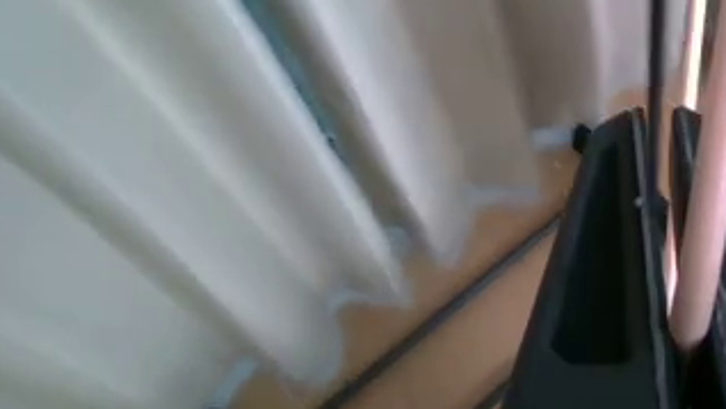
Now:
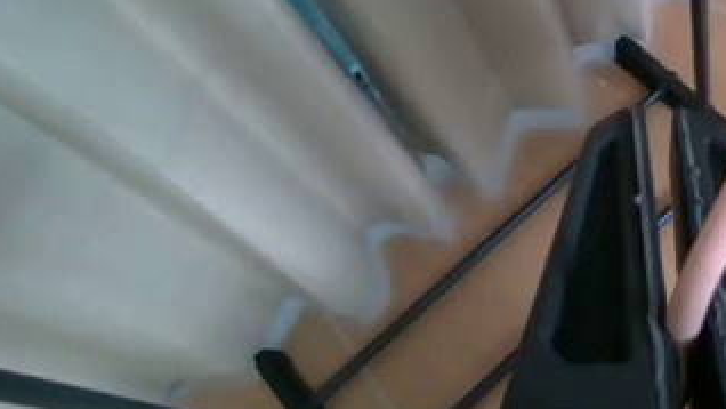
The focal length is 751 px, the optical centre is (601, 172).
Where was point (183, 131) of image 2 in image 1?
[174, 193]
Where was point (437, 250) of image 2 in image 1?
[393, 317]
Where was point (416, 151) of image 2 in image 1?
[381, 219]
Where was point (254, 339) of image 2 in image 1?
[203, 398]
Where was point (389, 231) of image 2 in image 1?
[347, 298]
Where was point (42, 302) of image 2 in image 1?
[8, 352]
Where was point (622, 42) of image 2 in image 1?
[579, 129]
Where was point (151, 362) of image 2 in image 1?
out of view
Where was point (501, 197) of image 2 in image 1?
[457, 269]
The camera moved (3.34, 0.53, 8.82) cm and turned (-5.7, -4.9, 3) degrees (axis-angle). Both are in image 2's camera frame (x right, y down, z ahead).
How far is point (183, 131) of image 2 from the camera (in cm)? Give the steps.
Match in image 1: (174, 193)
Lens distortion: small
Without the rotation = (174, 193) rotated by (5.7, 4.9, -3) degrees = (255, 139)
Disparity in x = 255 - 183 = 72 px
Pixels from centre = 255 - 601 = -346 px
Depth = (focal length * move right - pixels from centre * move ahead) / disparity = (751 * 3.34 - (-346) * 8.82) / 72 = (2508.34 - (-3051.72)) / 72 = 5560.06 / 72 = 77.2 cm
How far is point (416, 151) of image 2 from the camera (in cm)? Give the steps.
Match in image 1: (381, 219)
Lens distortion: small
Without the rotation = (381, 219) rotated by (5.7, 4.9, -3) degrees = (450, 154)
Disparity in x = 450 - 416 = 34 px
Pixels from centre = 450 - 601 = -151 px
Depth = (focal length * move right - pixels from centre * move ahead) / disparity = (751 * 3.34 - (-151) * 8.82) / 34 = (2508.34 - (-1331.82)) / 34 = 3840.16 / 34 = 112.9 cm
